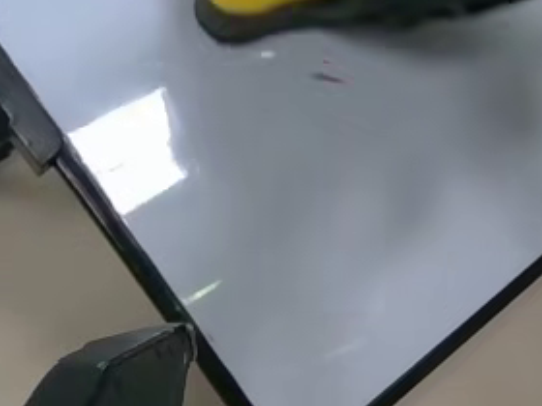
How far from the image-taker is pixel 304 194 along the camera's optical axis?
188 millimetres

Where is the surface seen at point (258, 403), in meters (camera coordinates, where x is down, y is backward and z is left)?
(0.046, -0.173, 0.003)

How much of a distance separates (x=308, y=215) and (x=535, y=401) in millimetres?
76

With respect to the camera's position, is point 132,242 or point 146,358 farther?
point 132,242

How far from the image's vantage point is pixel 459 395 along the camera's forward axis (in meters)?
0.19

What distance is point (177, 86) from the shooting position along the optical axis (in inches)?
7.21

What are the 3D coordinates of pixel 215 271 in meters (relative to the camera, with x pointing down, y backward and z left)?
(0.016, -0.177, 0.012)

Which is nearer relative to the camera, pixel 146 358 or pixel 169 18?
pixel 146 358

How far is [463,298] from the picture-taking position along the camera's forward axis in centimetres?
19.6

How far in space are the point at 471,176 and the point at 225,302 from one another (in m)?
0.08

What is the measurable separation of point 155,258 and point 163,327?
7.2 cm

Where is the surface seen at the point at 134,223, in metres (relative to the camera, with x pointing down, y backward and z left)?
(0.005, -0.174, 0.029)

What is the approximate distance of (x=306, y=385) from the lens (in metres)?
0.18

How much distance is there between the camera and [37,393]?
0.07 m

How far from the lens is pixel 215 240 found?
0.18m

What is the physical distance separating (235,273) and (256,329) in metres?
0.01

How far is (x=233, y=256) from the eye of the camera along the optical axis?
17.9 cm

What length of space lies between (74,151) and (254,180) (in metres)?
0.04

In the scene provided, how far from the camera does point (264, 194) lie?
0.607ft

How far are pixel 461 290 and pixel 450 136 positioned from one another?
0.04m
